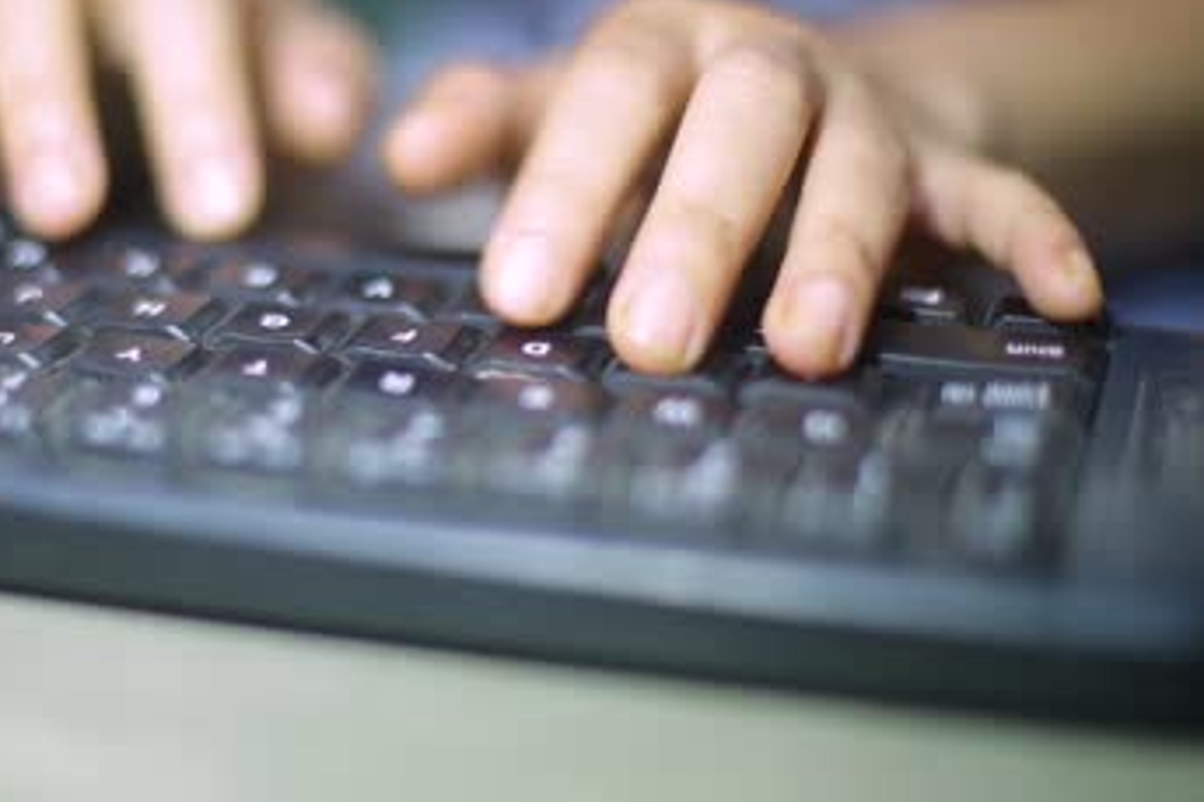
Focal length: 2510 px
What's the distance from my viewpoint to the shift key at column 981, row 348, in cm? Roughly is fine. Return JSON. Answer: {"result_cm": 48}
